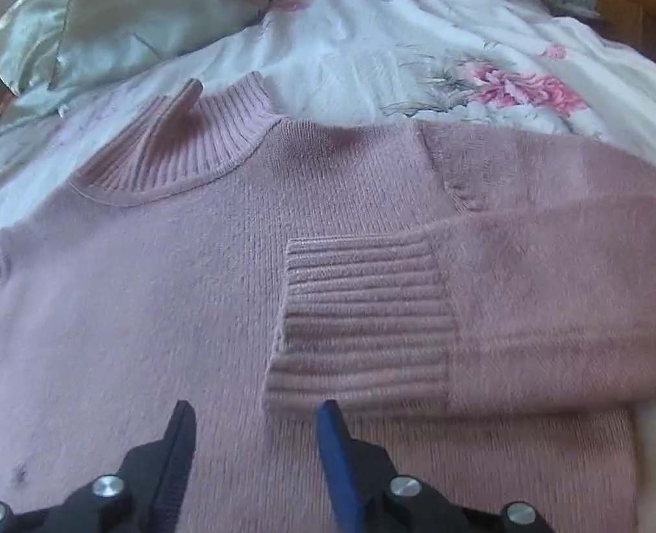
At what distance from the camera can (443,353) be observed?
163mm

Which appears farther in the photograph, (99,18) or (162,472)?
(99,18)

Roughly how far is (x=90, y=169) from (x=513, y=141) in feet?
1.090

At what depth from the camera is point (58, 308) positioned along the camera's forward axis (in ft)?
0.733

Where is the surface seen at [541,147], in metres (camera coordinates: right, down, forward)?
(0.160, -0.090, 0.254)

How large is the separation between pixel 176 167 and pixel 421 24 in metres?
0.480

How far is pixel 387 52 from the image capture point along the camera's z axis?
417 millimetres

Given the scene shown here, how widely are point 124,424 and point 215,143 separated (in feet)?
0.722

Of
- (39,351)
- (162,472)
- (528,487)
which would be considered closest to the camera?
(162,472)

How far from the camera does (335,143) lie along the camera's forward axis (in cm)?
27.0

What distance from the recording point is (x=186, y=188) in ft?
0.890

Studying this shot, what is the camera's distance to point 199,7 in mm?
603

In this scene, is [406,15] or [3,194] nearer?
[3,194]

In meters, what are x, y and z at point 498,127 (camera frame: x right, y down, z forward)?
(0.136, -0.109, 0.278)

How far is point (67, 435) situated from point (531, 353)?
9.12 inches

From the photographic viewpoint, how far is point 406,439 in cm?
14.6

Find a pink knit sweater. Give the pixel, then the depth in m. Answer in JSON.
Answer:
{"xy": [124, 312], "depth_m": 0.210}

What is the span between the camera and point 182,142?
311mm

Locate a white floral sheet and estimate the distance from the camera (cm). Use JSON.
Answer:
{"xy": [500, 85], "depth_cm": 32.3}
